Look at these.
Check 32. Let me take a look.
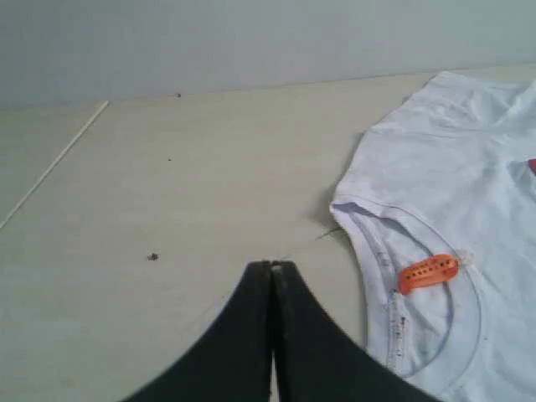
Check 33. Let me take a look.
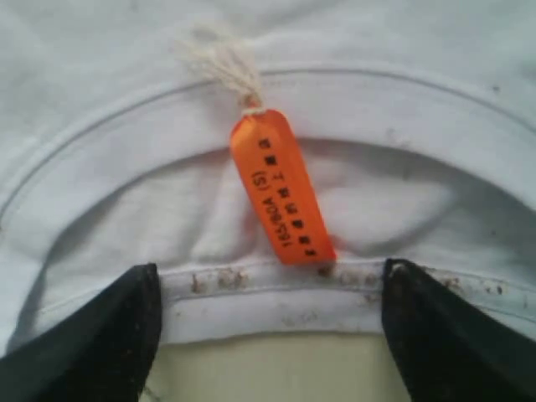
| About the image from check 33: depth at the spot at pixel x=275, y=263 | 0.125m |
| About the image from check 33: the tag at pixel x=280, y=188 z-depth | 0.108m |
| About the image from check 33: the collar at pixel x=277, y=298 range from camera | 0.129m |
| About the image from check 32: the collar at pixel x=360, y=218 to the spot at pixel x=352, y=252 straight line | 0.043m |
